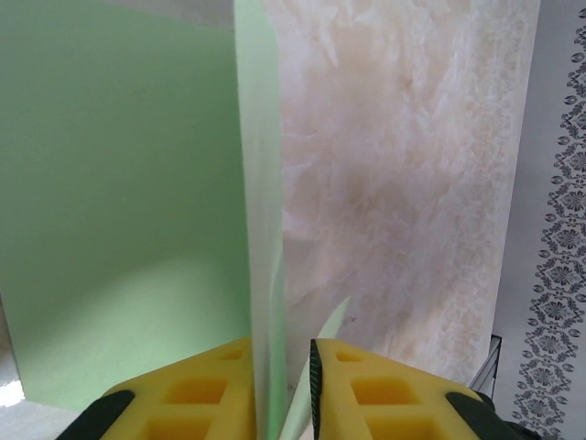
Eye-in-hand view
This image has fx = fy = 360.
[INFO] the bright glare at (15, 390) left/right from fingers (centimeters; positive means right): -7.1
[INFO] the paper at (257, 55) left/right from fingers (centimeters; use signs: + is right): -1.2
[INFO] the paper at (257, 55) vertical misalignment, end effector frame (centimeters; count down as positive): -6.9
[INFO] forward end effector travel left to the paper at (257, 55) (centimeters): 7.8
